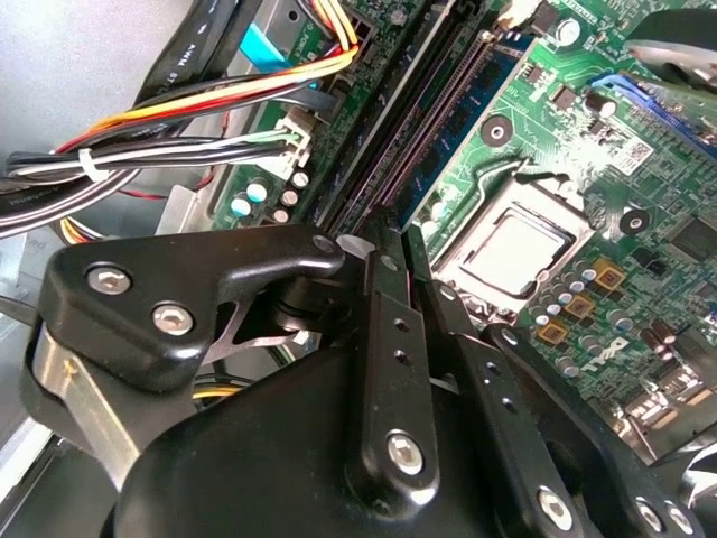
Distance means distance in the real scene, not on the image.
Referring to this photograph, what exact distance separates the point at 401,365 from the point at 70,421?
0.060m

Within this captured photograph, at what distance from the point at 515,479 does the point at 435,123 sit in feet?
0.406

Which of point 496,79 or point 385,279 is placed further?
point 496,79

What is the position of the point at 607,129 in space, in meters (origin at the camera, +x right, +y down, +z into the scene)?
(0.094, -0.051, 0.166)

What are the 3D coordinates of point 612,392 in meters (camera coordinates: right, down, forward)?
(0.140, 0.070, 0.240)

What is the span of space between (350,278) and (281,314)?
0.068 feet

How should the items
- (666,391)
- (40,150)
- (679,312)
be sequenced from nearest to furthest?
(40,150) → (679,312) → (666,391)

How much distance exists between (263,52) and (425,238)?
100mm

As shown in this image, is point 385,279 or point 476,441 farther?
point 385,279

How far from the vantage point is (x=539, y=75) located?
0.511 feet

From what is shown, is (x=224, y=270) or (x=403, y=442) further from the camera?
(x=224, y=270)

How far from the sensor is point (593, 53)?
0.152 meters

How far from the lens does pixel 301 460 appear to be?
6.6 centimetres

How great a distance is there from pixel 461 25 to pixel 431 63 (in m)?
0.014

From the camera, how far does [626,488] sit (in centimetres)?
8.3

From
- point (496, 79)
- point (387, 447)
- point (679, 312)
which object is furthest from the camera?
point (679, 312)

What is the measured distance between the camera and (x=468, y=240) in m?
0.187

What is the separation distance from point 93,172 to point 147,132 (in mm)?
18

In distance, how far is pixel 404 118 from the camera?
158mm

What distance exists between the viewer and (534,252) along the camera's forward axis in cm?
18.9

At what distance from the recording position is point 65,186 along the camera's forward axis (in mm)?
126

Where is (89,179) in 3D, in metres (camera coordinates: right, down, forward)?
(-0.078, -0.025, 0.128)

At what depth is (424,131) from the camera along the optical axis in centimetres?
16.2
